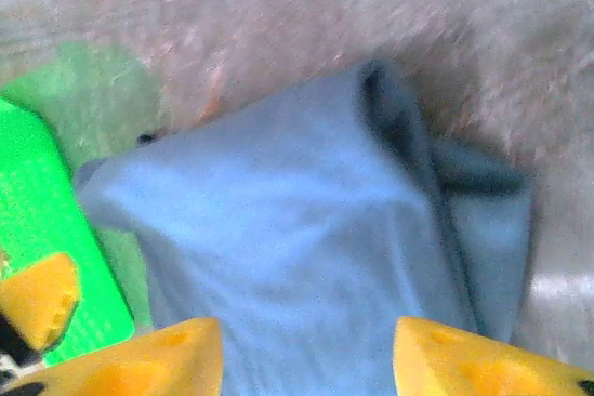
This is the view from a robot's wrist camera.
Only counting the approach direction, the blue cloth at (356,229) is forward of the fingertip plane by 54 mm.
The off-center distance of the blue cloth at (356,229) from the gripper centerline is 17 mm to the right.
